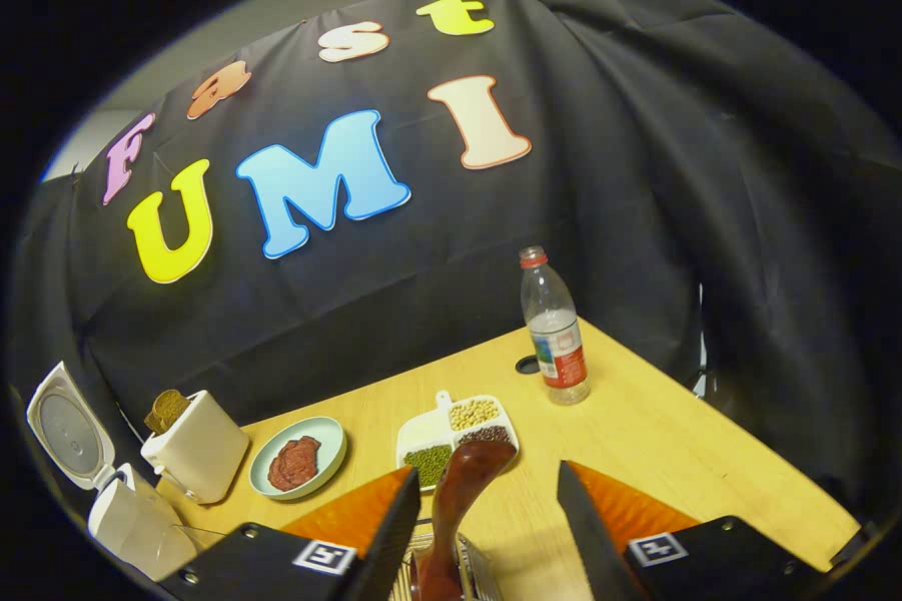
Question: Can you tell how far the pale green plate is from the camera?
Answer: Approximately 0.455 metres

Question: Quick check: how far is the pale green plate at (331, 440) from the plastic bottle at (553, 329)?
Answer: Approximately 0.394 metres

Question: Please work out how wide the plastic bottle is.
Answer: Approximately 0.057 metres

